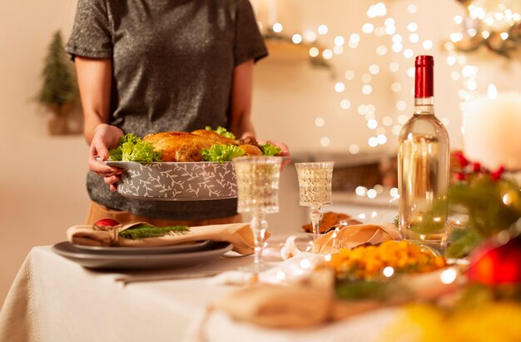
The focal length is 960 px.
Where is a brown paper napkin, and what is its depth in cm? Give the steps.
Position in the image: (318, 302)
Endpoints: (213, 307), (458, 287)
Apparent size = √((458 - 213)² + (307 - 287)²) = 246 px
Actual size ≈ 29.4 cm
Distance from the camera = focal length · actual size / apparent size = 960 · 29.4 / 246 = 114.7 cm
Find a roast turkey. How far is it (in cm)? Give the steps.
Position in the image: (186, 144)
Endpoints: (143, 140), (237, 141)
Apparent size = √((237 - 143)² + (141 - 140)²) = 94 px
Actual size ≈ 17.8 cm
Distance from the camera = focal length · actual size / apparent size = 960 · 17.8 / 94 = 181.8 cm
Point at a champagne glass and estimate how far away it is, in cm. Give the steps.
Position in the image: (258, 195)
Endpoints: (257, 156), (258, 272)
Apparent size = √((258 - 257)² + (272 - 156)²) = 116 px
Actual size ≈ 17.5 cm
Distance from the camera = focal length · actual size / apparent size = 960 · 17.5 / 116 = 144.8 cm
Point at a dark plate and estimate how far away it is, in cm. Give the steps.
Position in the image: (139, 258)
Endpoints: (54, 251), (230, 248)
Apparent size = √((230 - 54)² + (251 - 248)²) = 176 px
Actual size ≈ 27.1 cm
Distance from the camera = focal length · actual size / apparent size = 960 · 27.1 / 176 = 147.8 cm
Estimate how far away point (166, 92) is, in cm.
234.7
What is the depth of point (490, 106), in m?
1.282
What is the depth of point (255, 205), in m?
1.440
